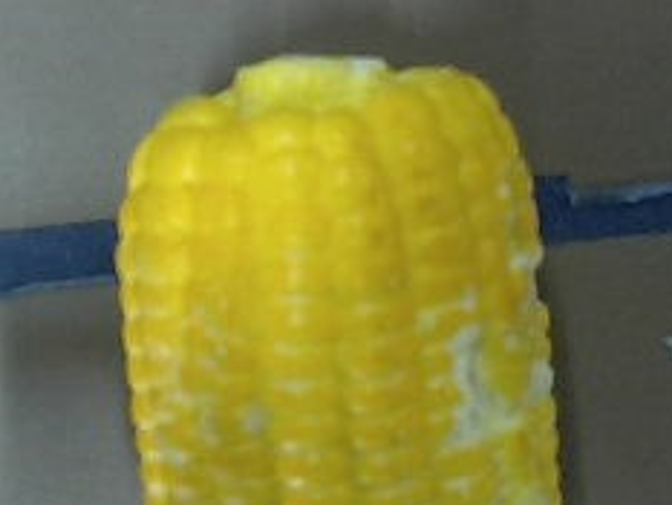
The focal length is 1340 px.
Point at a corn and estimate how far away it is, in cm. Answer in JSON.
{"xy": [336, 333], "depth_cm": 14.4}
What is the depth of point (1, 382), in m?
0.191
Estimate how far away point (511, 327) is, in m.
0.153
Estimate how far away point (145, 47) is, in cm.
18.7
